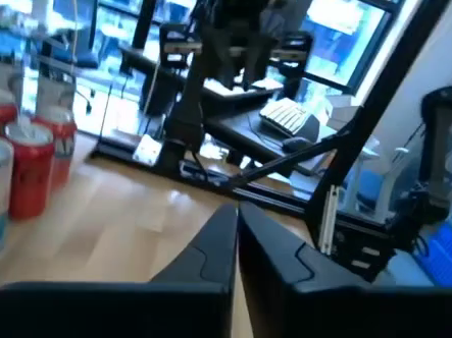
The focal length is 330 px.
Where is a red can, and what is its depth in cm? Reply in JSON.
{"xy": [29, 135], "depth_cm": 40.7}
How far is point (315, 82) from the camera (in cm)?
365.2
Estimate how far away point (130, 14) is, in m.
3.288
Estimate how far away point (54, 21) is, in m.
2.122
